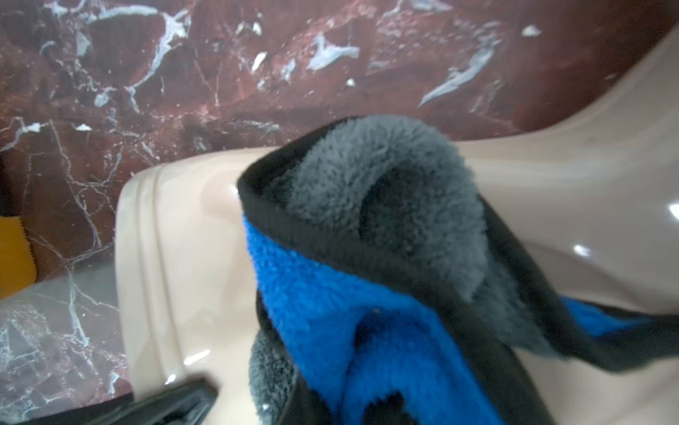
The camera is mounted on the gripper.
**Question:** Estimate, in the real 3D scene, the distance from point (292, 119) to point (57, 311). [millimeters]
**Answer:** 292 millimetres

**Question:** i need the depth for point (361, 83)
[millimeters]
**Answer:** 117 millimetres

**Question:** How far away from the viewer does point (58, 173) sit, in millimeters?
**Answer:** 184 millimetres

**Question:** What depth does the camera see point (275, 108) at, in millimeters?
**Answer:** 131 millimetres

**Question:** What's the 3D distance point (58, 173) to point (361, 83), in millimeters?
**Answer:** 239 millimetres

